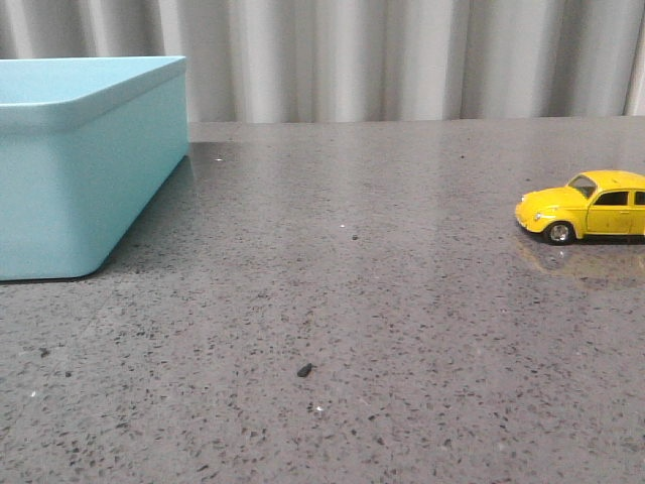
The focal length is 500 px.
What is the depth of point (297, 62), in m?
0.748
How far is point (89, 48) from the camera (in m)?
0.783
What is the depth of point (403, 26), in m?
0.733
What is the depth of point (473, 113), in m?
0.788
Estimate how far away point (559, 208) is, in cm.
31.8
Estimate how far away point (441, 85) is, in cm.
70.4
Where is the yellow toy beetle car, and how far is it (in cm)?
(592, 202), 31.5 cm
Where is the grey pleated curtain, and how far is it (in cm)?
(248, 61), 71.0 cm
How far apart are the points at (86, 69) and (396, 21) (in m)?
0.449
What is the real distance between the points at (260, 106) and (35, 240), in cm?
49.1
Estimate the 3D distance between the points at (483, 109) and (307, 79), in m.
0.277
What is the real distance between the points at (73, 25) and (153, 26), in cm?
11.8
